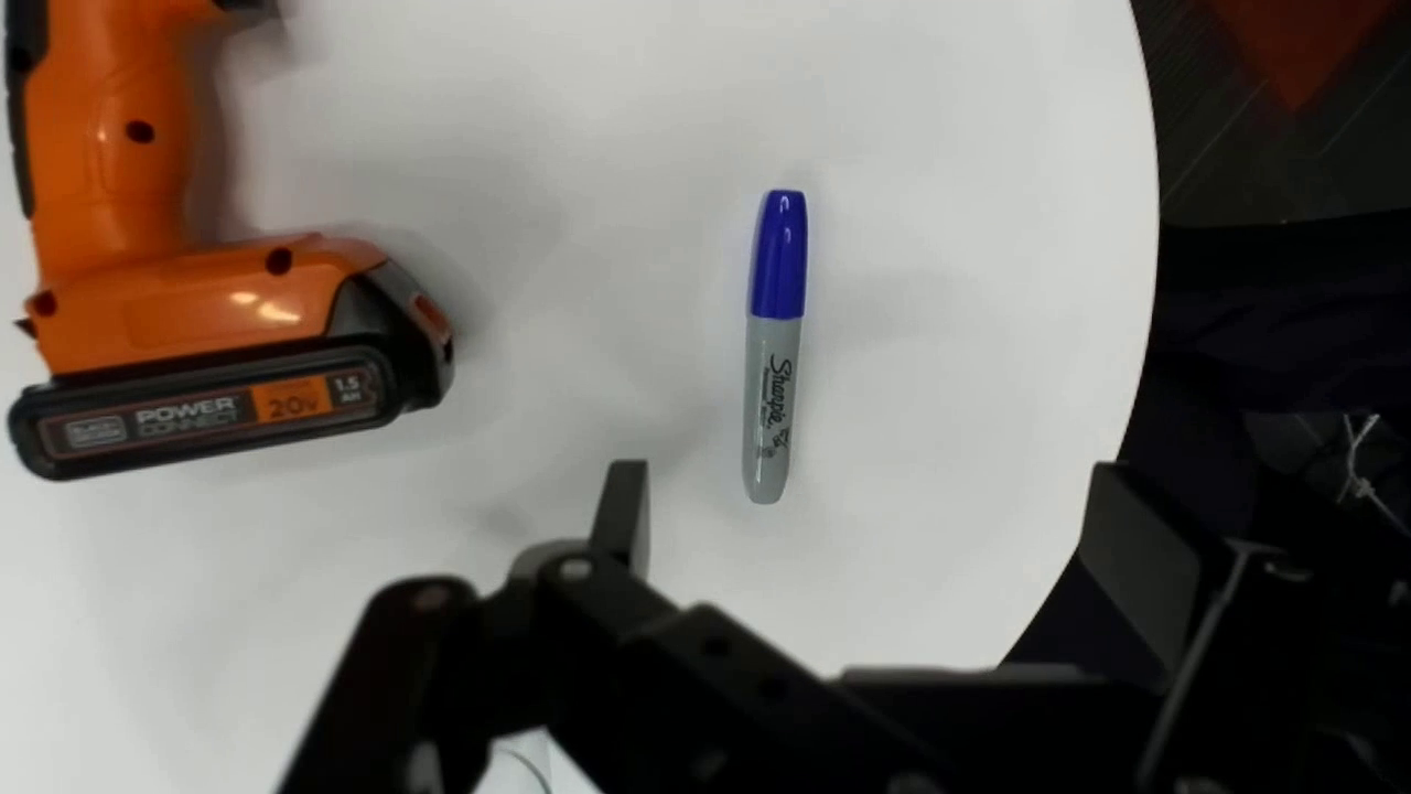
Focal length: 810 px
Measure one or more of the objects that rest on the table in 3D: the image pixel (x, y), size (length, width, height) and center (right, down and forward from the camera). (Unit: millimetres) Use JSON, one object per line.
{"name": "blue sharpie marker", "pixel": [779, 264], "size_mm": [129, 20, 17], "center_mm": [26, -17, 334]}

